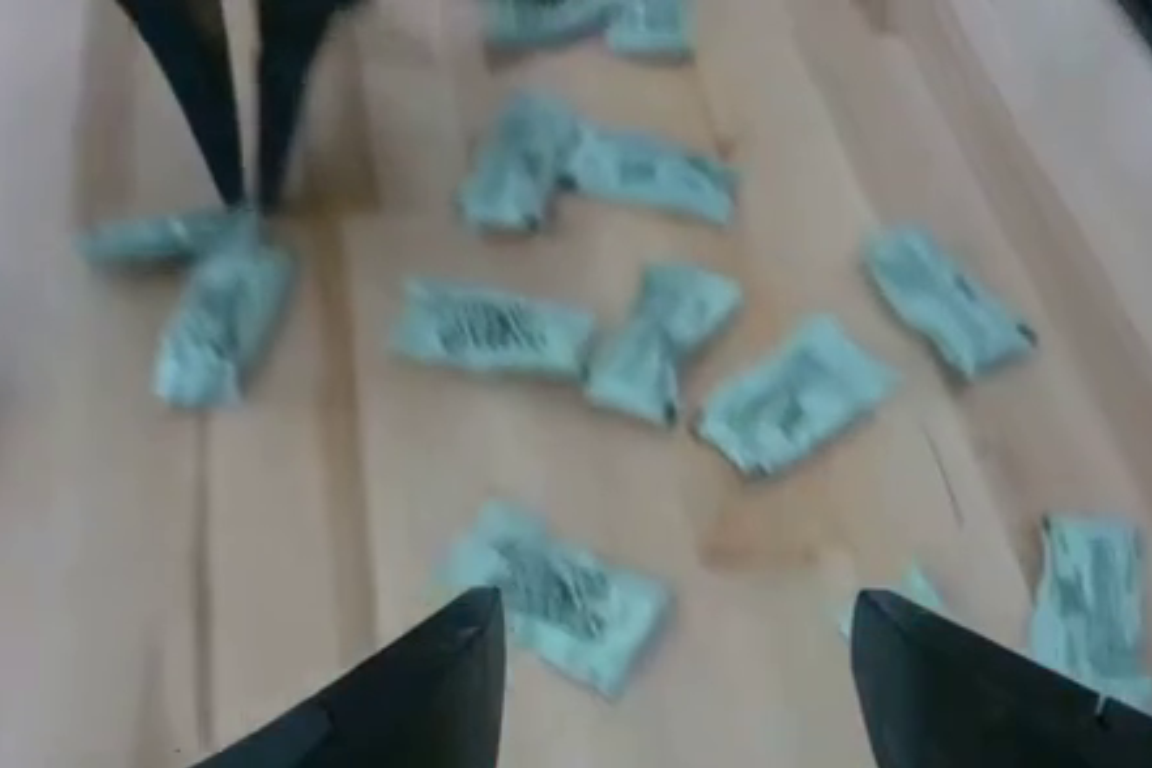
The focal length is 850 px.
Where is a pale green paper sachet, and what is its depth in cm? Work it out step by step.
Position in the image: (782, 408)
Opposite edges: (765, 362), (826, 443)
Size in pixels = √((826 − 765)² + (443 − 362)²) = 101 px
True size ≈ 3.1 cm
Depth = focal length × true size / size in pixels = 850 × 3.1 / 101 = 26.1 cm
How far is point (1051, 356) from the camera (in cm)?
26.7
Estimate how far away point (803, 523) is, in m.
0.240
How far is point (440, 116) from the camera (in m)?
0.301
